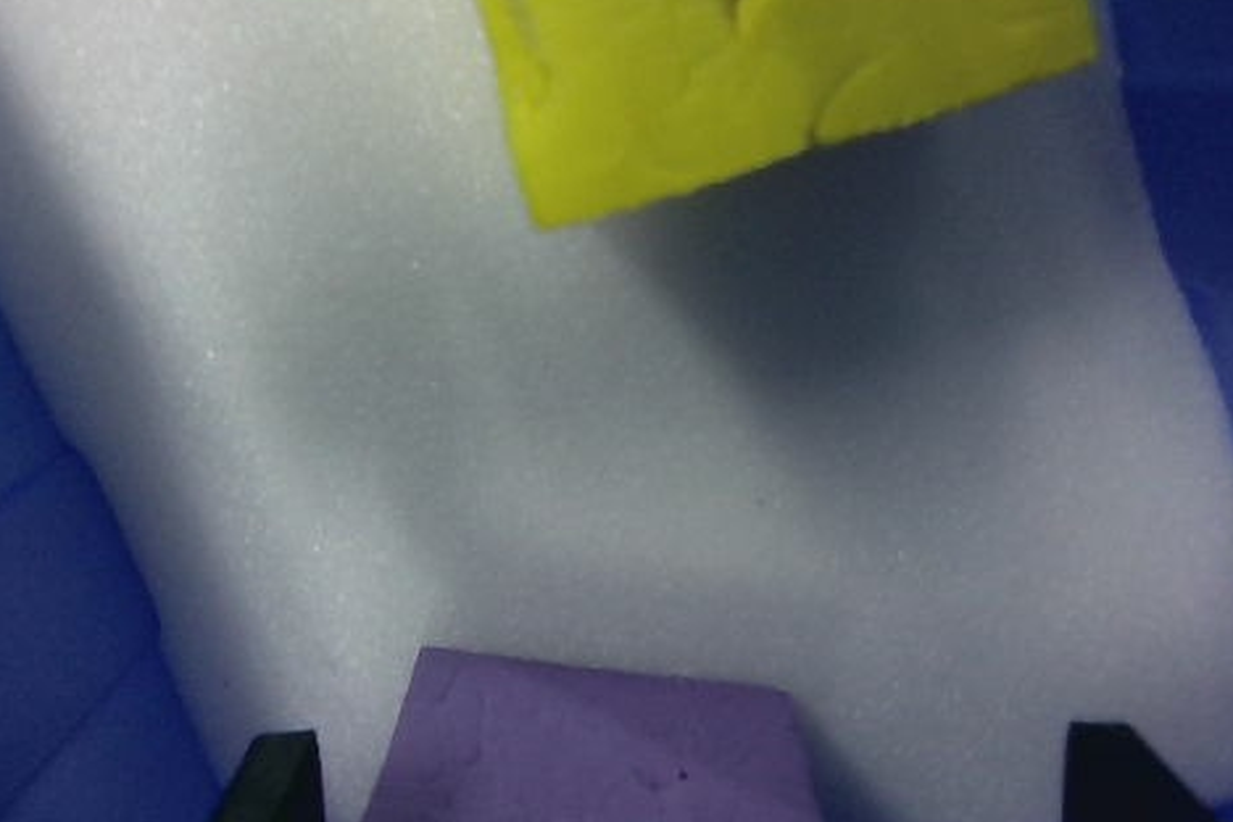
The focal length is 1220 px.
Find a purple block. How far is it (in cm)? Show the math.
Pixel: (562, 807)
Edges: (372, 799), (812, 799)
Span in pixels = 812 - 372 = 440 px
True span ≈ 6.0 cm
Depth = focal length · true span / span in pixels = 1220 · 6.0 / 440 = 16.6 cm
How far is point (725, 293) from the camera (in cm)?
18.5
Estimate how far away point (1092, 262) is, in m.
0.18
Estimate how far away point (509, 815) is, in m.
0.16
